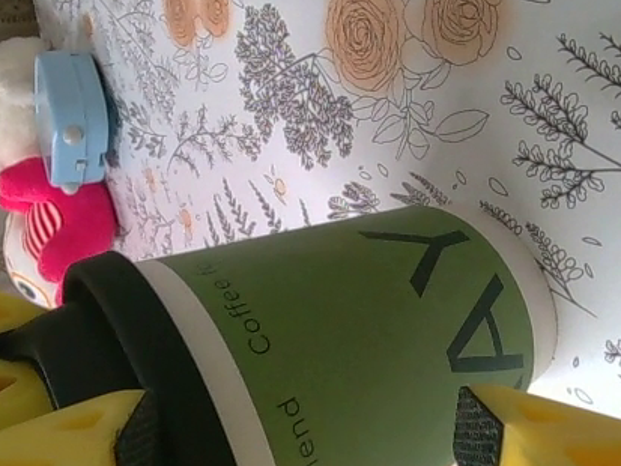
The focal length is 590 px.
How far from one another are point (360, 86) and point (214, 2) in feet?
0.356

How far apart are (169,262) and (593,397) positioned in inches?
4.61

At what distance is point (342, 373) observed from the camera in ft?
0.378

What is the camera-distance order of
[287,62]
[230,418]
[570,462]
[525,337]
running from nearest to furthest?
[570,462] → [230,418] → [525,337] → [287,62]

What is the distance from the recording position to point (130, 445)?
0.080m

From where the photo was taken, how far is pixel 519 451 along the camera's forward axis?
7.2 centimetres

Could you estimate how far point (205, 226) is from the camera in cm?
34.8

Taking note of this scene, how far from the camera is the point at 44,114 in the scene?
17.64 inches

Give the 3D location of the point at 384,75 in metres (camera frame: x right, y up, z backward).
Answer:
(0.024, 0.051, -0.189)

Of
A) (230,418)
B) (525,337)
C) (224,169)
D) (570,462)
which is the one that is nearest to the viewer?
(570,462)

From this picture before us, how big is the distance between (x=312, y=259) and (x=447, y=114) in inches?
2.76

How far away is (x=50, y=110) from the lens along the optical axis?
1.341ft

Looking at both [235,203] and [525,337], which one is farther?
[235,203]

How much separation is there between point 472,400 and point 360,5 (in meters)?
0.141

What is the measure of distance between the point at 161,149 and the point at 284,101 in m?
0.158

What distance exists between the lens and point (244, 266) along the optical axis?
125 mm

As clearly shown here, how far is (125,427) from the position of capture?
7.8 cm

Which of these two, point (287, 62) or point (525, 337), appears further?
point (287, 62)

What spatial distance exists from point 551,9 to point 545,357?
9.0cm

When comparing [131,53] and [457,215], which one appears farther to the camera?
[131,53]

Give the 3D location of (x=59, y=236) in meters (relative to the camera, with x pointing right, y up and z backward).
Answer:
(-0.207, -0.003, -0.481)

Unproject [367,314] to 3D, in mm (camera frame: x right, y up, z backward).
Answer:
(12, -17, -125)

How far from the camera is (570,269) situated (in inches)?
6.05
